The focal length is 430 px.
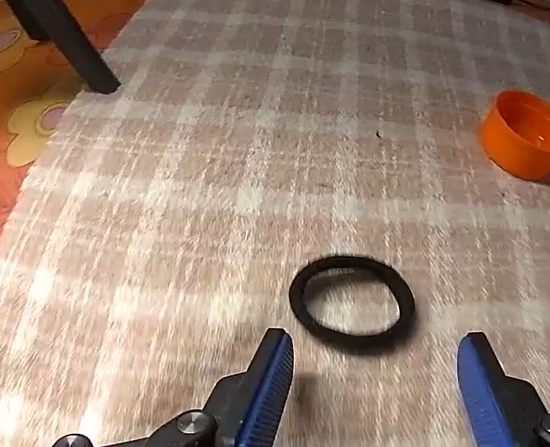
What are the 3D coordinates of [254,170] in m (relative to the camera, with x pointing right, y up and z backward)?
(-0.009, 0.022, -0.176)

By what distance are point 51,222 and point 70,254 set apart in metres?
0.02

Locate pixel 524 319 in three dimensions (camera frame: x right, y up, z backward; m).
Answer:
(0.092, -0.037, -0.138)

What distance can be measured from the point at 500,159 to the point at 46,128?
0.23m

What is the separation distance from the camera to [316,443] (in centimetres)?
11.6

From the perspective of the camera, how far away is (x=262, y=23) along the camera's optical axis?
0.799 feet

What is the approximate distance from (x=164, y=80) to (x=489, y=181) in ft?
0.55

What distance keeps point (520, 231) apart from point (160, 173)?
155mm

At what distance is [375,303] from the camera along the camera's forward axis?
0.469 ft

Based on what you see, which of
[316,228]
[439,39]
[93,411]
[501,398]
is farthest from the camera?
[439,39]

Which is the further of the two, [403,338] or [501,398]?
[403,338]

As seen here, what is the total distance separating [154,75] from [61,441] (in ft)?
0.61

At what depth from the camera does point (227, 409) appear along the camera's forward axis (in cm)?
8.6

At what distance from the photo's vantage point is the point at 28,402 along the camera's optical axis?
4.73 inches

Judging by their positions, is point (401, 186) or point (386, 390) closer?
point (386, 390)

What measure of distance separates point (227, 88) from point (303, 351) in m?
0.13

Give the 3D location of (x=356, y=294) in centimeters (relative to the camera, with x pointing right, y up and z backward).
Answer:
(2.8, -2.4, -14.5)

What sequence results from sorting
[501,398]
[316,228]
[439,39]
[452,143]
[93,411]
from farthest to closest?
[439,39]
[452,143]
[316,228]
[93,411]
[501,398]

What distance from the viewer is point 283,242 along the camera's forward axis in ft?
0.51

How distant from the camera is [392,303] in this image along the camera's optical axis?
14.3 centimetres

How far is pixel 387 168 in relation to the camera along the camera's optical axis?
17.8cm

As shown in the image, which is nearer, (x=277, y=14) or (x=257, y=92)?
(x=257, y=92)

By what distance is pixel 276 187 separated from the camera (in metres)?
0.17
